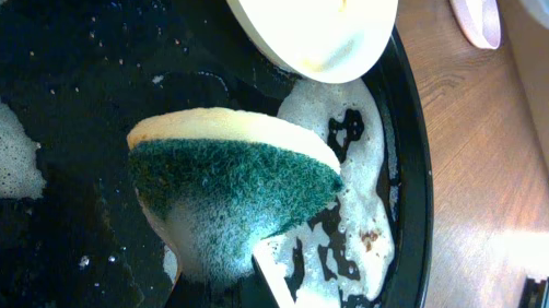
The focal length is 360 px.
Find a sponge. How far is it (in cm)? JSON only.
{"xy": [235, 170], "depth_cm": 7.9}
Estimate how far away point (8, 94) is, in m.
0.13
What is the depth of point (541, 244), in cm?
61.1
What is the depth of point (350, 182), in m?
0.27
